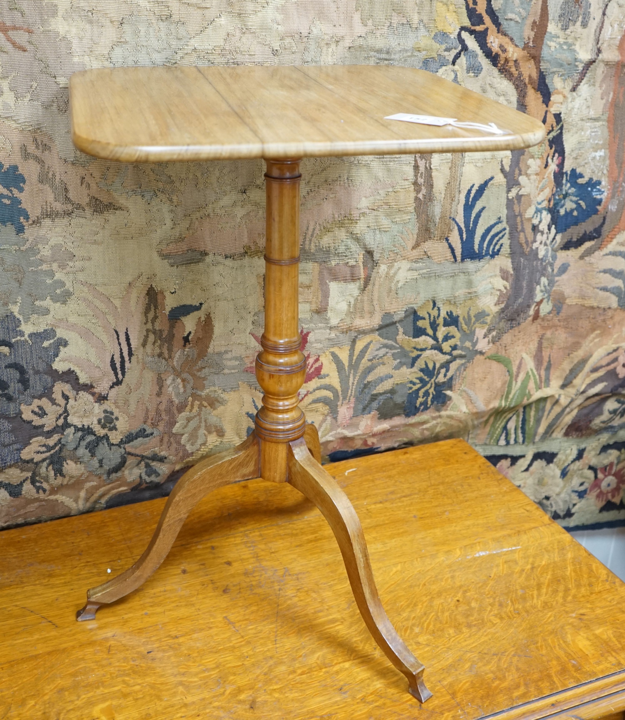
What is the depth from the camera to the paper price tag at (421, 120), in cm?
61.3
